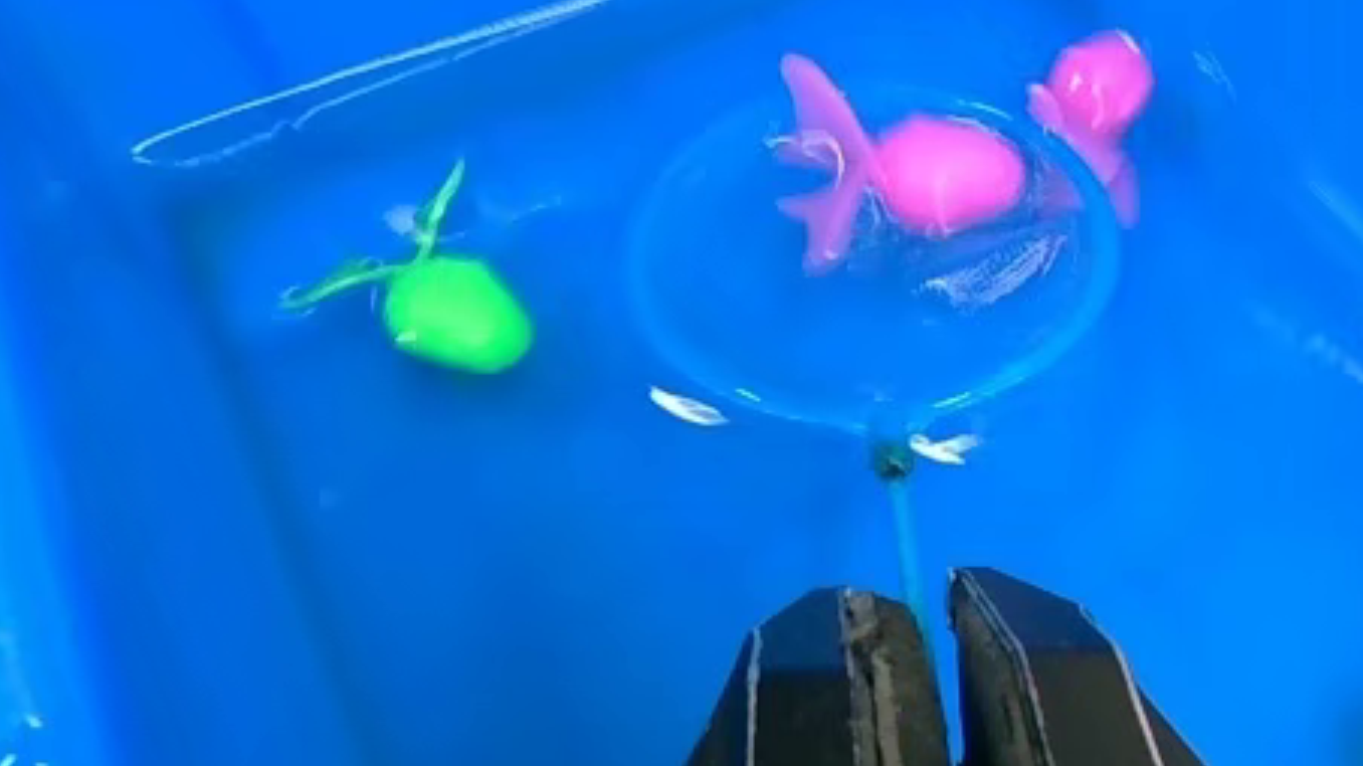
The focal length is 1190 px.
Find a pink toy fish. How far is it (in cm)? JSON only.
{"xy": [942, 173], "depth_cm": 17.4}
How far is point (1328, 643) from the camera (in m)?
0.159
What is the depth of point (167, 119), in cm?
18.4
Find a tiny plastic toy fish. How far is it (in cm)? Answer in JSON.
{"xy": [450, 315], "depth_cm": 16.2}
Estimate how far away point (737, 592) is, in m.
0.157
